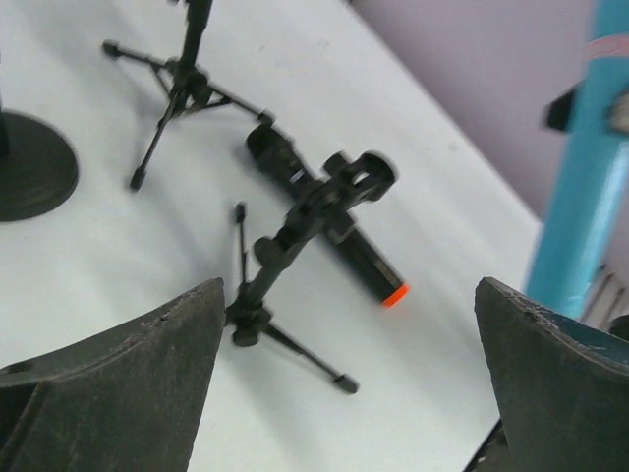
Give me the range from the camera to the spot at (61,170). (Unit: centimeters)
38.3 centimeters, roughly.
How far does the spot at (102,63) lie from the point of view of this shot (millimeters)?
It's about 485 millimeters away.
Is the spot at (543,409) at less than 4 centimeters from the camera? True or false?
false
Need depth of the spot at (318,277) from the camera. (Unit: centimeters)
Around 44.3 centimeters.
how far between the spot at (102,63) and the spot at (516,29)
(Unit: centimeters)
Somewhere around 60.8 centimeters.
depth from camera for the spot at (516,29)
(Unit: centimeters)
I'd estimate 66.1 centimeters.
